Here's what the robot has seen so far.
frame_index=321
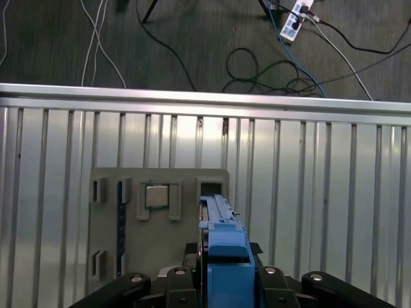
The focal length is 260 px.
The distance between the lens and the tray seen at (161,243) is 38.0 centimetres.
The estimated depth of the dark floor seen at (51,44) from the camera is 125.4 centimetres.
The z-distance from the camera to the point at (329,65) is 125.4 centimetres.
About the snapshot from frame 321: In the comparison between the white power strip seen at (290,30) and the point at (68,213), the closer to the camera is the point at (68,213).
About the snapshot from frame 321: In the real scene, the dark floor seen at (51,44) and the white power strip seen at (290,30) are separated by 118.1 centimetres, point to point.
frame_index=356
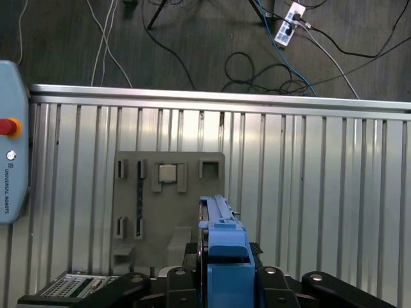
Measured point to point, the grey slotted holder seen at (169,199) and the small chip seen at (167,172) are 5.2 centimetres apart.
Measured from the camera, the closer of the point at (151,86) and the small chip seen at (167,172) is the small chip seen at (167,172).
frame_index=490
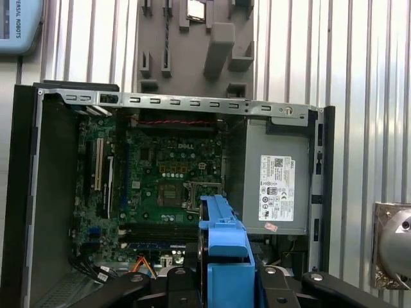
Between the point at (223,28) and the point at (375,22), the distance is 37.0 centimetres.
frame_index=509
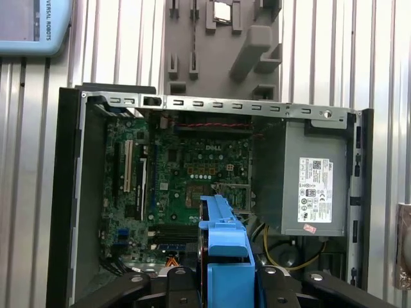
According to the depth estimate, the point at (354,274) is 29.5 centimetres from the camera.
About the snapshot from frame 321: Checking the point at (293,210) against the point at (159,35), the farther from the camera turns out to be the point at (159,35).
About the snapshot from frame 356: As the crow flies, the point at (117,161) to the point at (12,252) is 27.8 centimetres.
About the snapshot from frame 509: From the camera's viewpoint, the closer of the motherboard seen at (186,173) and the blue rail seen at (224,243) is the blue rail.
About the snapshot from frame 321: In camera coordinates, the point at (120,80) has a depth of 124.7 centimetres.
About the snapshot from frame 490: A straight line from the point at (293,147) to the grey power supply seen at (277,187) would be 5.1 centimetres long.
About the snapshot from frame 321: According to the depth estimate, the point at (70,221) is 38.9 centimetres from the camera.
